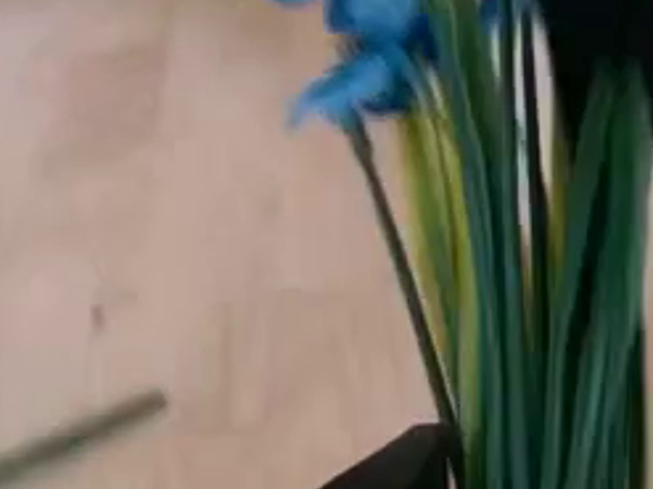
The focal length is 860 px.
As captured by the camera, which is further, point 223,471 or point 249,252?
point 249,252

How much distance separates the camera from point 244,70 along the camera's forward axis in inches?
13.97

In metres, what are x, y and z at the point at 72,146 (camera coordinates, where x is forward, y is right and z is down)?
(0.359, -0.092, -0.035)

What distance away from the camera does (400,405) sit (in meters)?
0.251

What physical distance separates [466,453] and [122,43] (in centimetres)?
31.2

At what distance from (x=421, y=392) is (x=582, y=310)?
149mm

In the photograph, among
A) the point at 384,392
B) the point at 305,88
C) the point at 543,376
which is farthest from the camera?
the point at 305,88

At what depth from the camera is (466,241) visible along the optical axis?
11.7cm

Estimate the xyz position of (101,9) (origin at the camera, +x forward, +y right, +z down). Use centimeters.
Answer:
(40.2, -9.0, -9.7)

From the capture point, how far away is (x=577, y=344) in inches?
4.14

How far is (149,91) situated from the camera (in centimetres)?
36.4

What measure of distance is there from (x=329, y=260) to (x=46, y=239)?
0.107 meters

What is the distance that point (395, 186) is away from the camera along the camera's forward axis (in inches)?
11.68

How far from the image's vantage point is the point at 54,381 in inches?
11.73

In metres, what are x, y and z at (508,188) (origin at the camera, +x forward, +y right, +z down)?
(0.114, 0.024, -0.008)

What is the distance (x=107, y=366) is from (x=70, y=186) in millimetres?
82

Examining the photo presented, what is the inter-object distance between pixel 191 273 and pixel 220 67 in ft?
0.314

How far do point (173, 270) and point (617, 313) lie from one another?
22.0 cm

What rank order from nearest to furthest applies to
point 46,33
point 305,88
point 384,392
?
point 384,392, point 305,88, point 46,33

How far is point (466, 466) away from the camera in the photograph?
10.8 centimetres

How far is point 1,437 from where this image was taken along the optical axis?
0.292 m

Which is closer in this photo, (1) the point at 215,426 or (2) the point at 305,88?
(1) the point at 215,426

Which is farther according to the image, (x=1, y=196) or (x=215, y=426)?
(x=1, y=196)
